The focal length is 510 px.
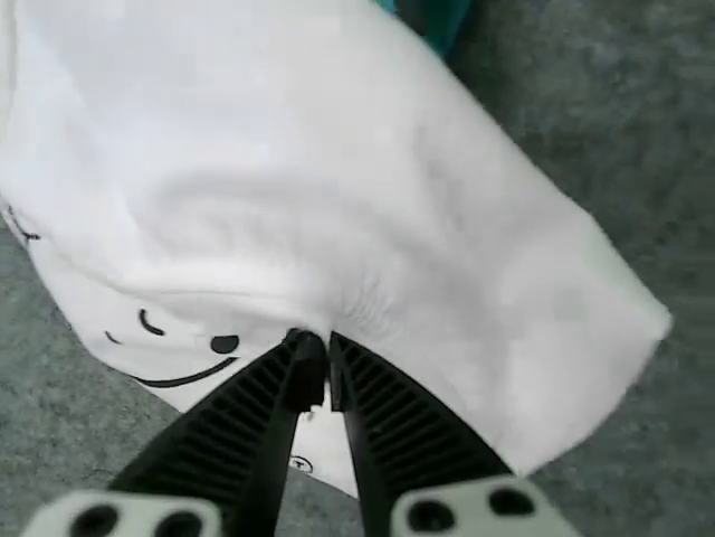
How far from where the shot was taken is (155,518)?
0.071 m

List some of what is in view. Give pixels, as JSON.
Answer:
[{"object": "white shirt", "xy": [336, 190]}]

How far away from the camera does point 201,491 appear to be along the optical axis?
8.0 centimetres

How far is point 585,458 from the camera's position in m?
0.208

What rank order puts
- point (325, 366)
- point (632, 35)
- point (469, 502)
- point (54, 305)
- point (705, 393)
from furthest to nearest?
point (54, 305) > point (705, 393) > point (632, 35) > point (325, 366) > point (469, 502)

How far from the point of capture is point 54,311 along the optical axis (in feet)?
0.748

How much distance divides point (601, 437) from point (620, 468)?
0.017m

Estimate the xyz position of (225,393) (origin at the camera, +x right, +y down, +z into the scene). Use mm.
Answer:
(-24, 26, 102)

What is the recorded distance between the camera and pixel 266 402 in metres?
0.102

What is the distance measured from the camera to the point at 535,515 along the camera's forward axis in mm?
72

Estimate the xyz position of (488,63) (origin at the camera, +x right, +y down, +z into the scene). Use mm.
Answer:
(49, -68, 173)

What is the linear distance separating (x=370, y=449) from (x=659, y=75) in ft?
0.525

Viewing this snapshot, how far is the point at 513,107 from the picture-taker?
17.6 cm

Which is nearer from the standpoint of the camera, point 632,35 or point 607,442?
point 632,35

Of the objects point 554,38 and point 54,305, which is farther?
point 54,305

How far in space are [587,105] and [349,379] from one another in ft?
0.427

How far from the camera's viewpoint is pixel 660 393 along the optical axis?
0.198m

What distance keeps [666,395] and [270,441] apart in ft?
0.569
